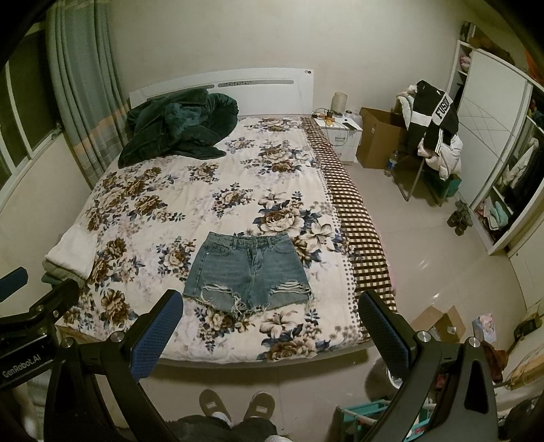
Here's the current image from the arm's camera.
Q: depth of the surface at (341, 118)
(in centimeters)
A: 192.0
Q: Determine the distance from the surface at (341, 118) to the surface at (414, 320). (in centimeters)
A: 200.2
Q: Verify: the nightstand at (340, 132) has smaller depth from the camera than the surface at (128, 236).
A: no
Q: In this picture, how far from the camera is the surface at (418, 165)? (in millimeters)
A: 1955
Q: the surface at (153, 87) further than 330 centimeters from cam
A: no
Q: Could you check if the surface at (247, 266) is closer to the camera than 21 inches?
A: no
